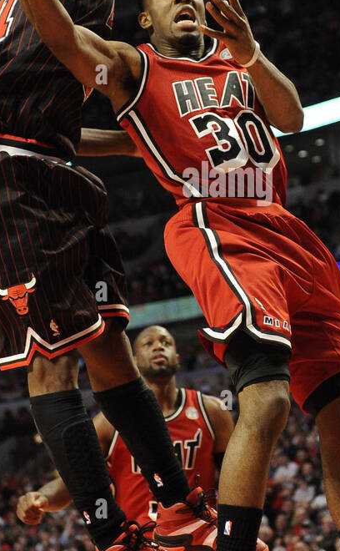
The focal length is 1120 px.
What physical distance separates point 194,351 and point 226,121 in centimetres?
2251

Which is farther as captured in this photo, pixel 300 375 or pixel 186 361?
pixel 186 361

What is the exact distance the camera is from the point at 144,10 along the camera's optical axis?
4.64 meters

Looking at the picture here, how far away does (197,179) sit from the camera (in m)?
4.21

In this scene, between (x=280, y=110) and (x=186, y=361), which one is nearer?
(x=280, y=110)

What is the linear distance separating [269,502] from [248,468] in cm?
1333

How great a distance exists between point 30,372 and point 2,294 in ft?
1.05

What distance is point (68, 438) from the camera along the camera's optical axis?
401 centimetres

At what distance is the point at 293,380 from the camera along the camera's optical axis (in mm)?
4270

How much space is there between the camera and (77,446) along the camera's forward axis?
13.2 feet

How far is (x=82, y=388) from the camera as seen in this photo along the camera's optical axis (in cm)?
2453

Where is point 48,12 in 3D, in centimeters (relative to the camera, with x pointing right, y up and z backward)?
(-41, 89, -379)

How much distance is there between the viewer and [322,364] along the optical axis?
423 centimetres

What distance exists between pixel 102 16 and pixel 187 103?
519mm

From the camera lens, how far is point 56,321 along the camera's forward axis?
399 centimetres

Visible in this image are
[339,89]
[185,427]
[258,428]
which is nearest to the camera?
[258,428]

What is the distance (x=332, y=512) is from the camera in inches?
166

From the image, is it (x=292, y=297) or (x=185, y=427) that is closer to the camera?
(x=292, y=297)

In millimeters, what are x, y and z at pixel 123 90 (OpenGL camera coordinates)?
(-174, 693, -4198)

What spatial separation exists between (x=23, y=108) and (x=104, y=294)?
754 millimetres

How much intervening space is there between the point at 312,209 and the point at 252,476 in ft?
73.9

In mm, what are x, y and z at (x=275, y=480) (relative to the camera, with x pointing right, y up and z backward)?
(1634, -3161, -17466)

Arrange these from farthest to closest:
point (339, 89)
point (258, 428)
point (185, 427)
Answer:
point (339, 89), point (185, 427), point (258, 428)
